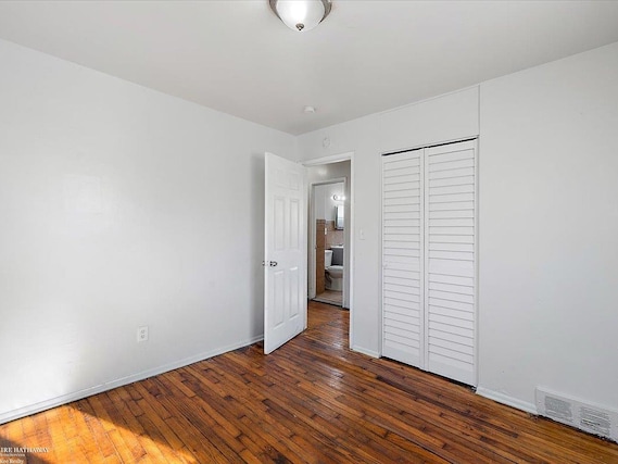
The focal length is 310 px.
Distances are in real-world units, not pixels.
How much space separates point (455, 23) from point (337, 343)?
2.99 metres

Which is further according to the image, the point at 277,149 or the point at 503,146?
the point at 277,149

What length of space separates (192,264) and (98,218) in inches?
33.4

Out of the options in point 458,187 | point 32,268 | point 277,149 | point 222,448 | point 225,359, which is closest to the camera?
point 222,448

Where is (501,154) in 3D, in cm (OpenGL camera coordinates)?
(147, 59, -227)

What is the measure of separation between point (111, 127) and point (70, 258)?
104cm

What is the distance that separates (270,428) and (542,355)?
192 centimetres

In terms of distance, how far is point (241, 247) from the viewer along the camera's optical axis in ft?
11.0

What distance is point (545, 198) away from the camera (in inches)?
81.2

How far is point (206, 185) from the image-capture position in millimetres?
3041

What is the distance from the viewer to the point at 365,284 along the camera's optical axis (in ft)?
10.3

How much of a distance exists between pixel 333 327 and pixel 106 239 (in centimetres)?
267

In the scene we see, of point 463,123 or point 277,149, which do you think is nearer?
point 463,123

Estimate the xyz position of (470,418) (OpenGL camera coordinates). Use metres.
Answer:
(1.10, -1.27, -2.02)

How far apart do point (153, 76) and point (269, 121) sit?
3.99 feet

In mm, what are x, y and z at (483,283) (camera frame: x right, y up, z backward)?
(1380, -403, -2346)

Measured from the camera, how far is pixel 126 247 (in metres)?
2.54

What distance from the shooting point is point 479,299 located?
2378mm

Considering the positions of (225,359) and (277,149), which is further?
(277,149)

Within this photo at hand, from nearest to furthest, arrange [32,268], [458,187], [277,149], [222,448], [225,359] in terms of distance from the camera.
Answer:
[222,448]
[32,268]
[458,187]
[225,359]
[277,149]

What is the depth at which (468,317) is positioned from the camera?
8.06ft

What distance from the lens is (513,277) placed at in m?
2.20

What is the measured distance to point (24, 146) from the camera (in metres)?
2.11
